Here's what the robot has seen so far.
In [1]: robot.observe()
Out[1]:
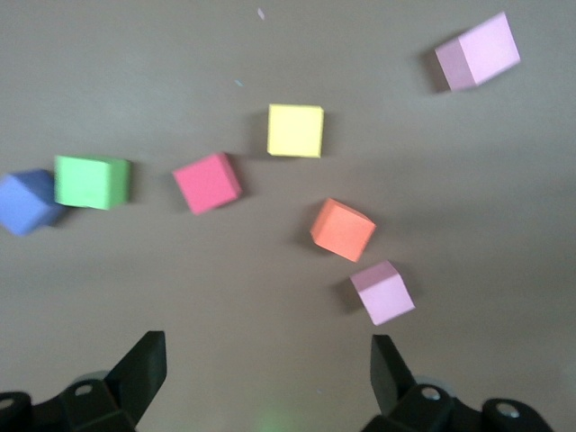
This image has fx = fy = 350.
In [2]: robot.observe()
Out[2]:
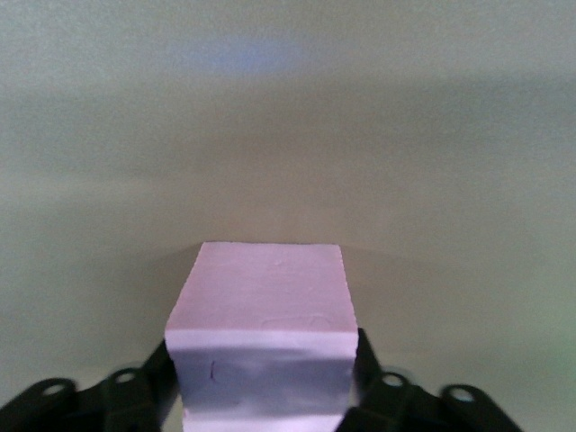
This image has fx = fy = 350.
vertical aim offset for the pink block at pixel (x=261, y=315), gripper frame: up 35 millimeters
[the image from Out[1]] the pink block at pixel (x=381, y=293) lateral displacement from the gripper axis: right 139 millimeters
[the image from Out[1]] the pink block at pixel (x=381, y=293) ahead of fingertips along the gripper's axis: 326 millimeters
